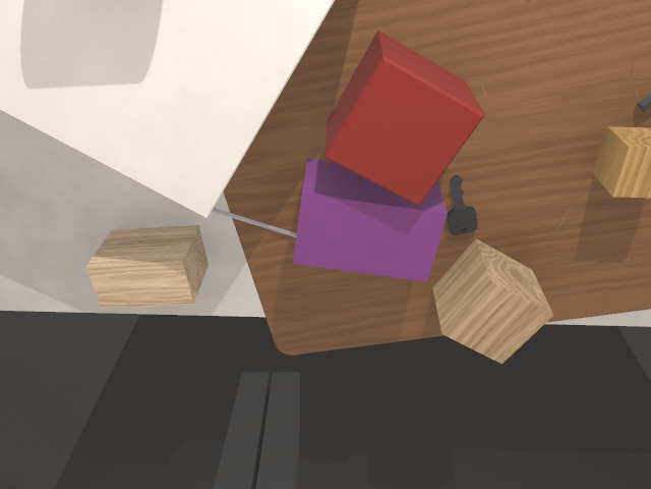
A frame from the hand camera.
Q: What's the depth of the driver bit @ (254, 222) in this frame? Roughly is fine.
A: 39 cm
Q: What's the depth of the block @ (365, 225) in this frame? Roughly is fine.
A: 33 cm
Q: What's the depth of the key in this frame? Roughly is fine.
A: 37 cm
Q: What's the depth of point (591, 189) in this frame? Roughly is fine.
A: 37 cm
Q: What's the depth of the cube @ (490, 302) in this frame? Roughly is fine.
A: 36 cm
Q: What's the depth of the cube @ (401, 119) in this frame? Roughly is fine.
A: 28 cm
